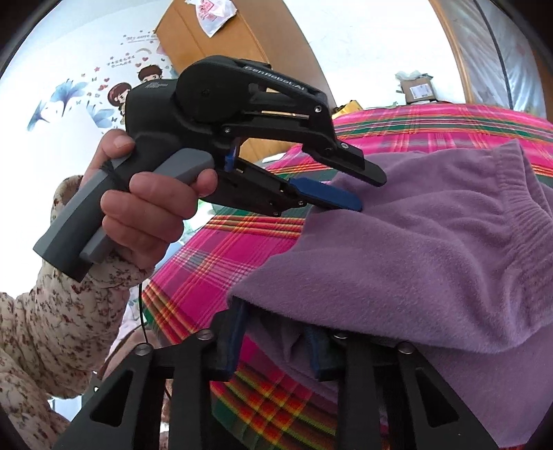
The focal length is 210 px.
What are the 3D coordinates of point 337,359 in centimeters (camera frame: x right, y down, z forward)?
(2.2, 4.4, 6.6)

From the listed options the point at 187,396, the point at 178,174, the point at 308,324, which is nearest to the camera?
the point at 187,396

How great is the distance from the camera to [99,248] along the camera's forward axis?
9.3 cm

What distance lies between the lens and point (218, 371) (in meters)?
0.06

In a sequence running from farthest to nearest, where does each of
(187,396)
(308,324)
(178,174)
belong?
(178,174) > (308,324) > (187,396)

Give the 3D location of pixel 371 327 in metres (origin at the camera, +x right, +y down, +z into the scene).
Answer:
(0.036, 0.034, 0.070)

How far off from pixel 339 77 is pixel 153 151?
1568 millimetres

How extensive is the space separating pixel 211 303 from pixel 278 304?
0.379 feet

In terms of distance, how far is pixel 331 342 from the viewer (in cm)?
7.4

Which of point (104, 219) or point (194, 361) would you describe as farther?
point (104, 219)

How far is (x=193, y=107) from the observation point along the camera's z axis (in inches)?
4.08

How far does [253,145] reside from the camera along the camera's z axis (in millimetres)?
1343

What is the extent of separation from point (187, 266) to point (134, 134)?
180mm

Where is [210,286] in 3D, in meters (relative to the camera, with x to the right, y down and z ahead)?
(-0.066, 0.048, 0.202)

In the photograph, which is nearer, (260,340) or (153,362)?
(153,362)

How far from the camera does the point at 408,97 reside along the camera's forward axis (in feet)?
2.81

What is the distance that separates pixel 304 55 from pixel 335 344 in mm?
1554

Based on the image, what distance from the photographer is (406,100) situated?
34.33 inches

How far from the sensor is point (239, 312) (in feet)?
0.31

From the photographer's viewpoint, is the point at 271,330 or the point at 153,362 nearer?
the point at 153,362

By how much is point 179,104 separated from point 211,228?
0.714 feet

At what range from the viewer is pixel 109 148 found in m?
0.10

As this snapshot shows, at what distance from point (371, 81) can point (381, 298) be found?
5.020ft
